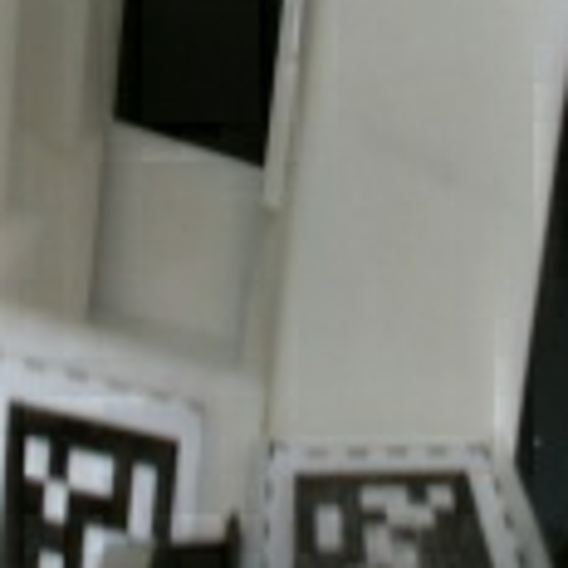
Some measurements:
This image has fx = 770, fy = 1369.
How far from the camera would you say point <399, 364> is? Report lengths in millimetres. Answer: 94 millimetres
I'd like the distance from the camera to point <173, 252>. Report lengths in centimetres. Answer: 19.0 centimetres
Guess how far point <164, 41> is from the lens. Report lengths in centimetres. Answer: 18.7 centimetres
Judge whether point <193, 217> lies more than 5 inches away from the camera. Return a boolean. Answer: true
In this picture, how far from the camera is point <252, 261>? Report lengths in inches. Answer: 7.5 inches
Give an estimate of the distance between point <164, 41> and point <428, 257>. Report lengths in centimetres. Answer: 11.0 centimetres
